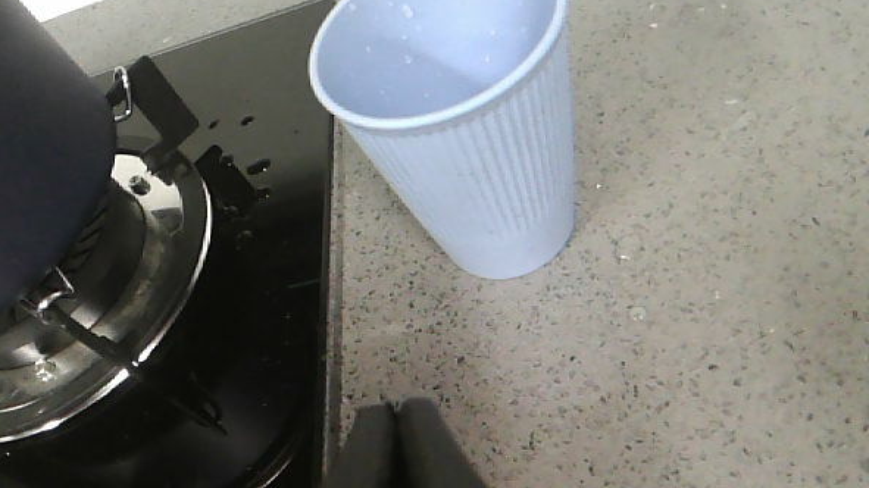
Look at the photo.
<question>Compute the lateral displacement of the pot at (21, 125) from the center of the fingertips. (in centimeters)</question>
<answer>Around 13 centimeters left.</answer>
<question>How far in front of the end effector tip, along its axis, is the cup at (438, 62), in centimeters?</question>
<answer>Roughly 19 centimeters ahead of the tips.</answer>
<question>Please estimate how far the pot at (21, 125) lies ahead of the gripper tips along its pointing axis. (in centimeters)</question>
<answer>Approximately 16 centimeters.</answer>
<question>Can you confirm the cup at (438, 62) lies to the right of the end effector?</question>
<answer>Yep</answer>
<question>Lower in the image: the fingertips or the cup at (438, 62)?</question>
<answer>In the image, the fingertips appear lower than the cup at (438, 62).</answer>
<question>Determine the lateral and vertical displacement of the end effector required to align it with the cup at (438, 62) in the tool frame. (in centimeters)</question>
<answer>It's 2 centimeters right and 5 centimeters up in the gripper's frame.</answer>
